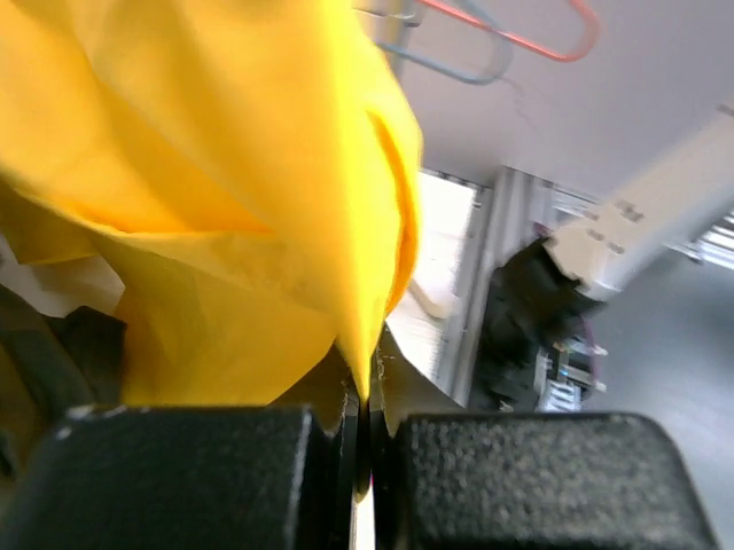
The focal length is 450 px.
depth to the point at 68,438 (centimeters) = 3
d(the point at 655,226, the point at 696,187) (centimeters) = 4
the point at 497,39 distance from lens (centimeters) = 56
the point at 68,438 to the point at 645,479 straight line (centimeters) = 4
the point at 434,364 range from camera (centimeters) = 48
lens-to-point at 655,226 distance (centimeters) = 33
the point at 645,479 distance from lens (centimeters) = 3
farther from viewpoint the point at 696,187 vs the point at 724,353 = point at 724,353
